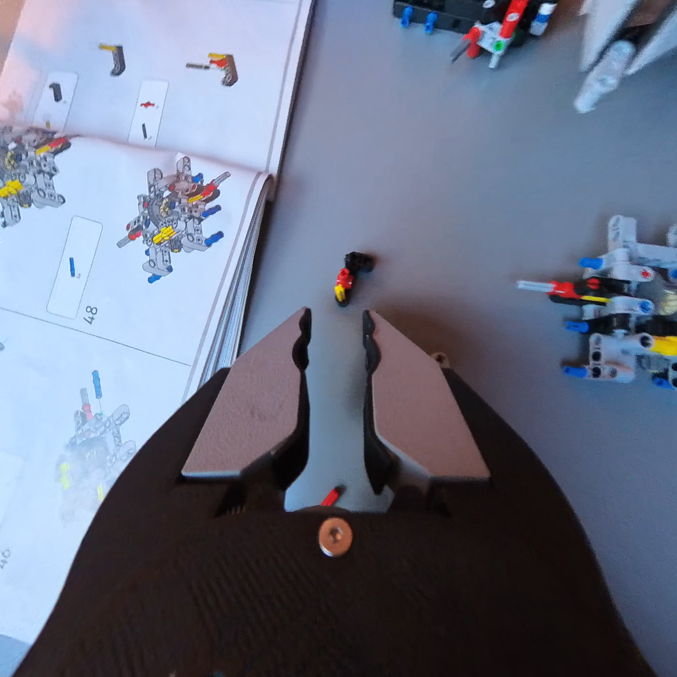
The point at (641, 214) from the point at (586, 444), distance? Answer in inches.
They're about 5.4 inches apart.
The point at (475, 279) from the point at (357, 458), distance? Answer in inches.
They're about 4.8 inches apart.
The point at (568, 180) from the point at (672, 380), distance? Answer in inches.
They're about 4.9 inches apart.
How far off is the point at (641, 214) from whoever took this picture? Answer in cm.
I'd say 16.7 centimetres.
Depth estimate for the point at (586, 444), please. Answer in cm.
I'd estimate 15.1 centimetres.
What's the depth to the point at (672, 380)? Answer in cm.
It's about 14.6 centimetres away.
